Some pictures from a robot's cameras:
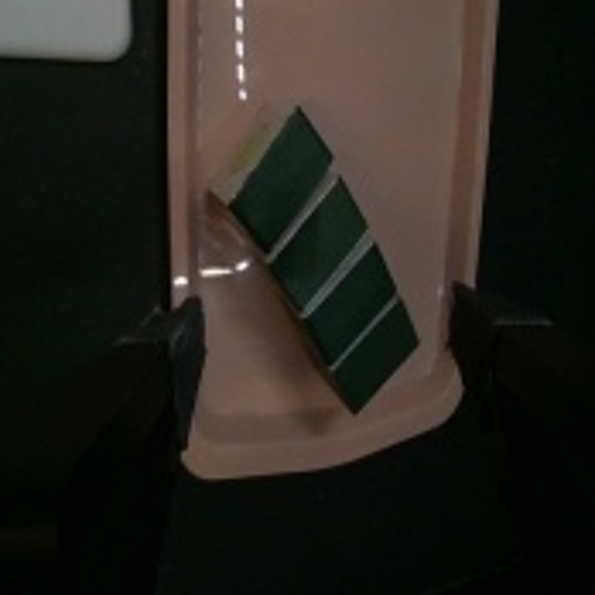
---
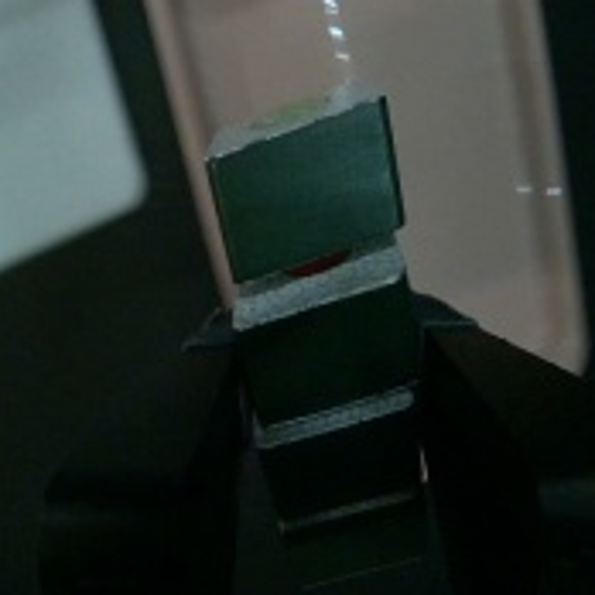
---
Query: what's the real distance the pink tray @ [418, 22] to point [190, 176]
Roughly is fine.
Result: 11 cm
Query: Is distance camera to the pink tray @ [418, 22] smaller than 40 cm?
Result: Yes
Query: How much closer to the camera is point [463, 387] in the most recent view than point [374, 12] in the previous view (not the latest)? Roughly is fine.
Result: 13 cm
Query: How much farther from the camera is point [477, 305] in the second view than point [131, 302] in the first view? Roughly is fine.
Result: 3 cm
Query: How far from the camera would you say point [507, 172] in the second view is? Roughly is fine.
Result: 24 cm
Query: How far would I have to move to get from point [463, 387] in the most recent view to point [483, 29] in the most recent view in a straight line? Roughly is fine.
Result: 17 cm
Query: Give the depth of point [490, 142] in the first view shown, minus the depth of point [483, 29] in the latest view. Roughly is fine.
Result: 5 cm
